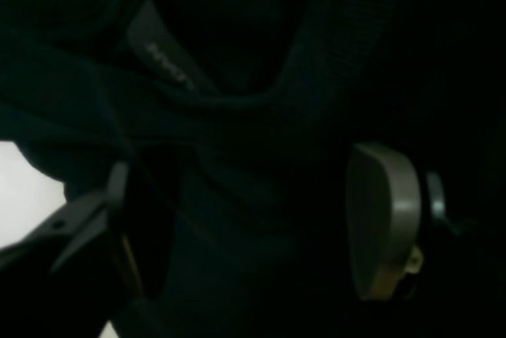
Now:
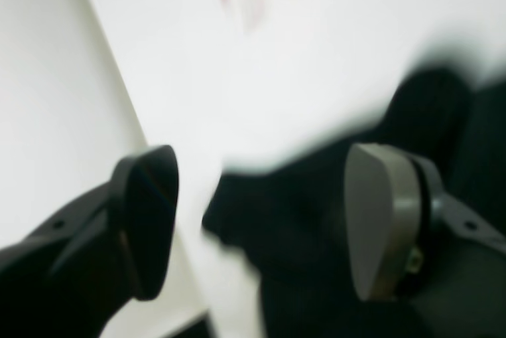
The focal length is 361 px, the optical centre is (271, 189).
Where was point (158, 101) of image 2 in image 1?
out of view
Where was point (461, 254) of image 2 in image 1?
on the gripper
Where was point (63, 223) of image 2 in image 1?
on the gripper
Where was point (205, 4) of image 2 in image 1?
out of view
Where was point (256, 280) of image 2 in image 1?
hidden
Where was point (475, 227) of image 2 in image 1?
on the gripper
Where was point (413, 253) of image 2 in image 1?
on the gripper
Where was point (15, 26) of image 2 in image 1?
out of view
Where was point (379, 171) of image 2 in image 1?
on the gripper
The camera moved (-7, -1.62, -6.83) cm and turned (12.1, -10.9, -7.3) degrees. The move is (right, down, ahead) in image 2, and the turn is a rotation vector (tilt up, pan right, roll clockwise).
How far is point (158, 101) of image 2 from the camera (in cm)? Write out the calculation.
Match in image 1: out of view, so can't triangulate
Estimated depth ≈ 34.0 cm
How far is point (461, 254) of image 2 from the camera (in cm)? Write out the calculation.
Match in image 1: it moves with the camera, so can't triangulate
Estimated depth ≈ 7.3 cm
